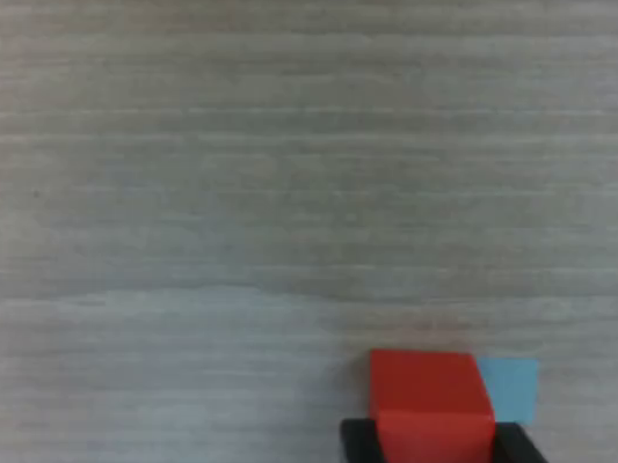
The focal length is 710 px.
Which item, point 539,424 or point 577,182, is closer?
point 577,182

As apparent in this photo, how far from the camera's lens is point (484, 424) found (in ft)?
0.48

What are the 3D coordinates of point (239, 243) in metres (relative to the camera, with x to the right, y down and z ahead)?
(-0.016, 0.003, 0.167)

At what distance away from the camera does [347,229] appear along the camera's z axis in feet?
0.54

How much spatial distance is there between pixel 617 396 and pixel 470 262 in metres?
0.05

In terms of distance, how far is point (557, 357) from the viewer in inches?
6.91

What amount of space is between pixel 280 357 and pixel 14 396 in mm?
70

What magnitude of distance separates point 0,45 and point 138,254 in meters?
0.06

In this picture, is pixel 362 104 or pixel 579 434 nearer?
pixel 362 104

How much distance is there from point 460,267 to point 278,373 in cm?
5.2

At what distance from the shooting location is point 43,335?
0.18 m

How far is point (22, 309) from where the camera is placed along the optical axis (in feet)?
0.57

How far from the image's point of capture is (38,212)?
16.6 cm

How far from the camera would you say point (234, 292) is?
0.17 m

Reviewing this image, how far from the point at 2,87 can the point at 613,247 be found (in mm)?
142

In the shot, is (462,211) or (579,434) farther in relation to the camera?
(579,434)

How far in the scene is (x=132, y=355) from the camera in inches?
7.03

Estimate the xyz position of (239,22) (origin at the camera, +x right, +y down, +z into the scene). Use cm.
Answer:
(-1.5, -4.4, 14.9)

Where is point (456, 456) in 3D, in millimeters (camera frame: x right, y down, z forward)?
(30, 46, 148)

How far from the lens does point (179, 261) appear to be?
16.9cm
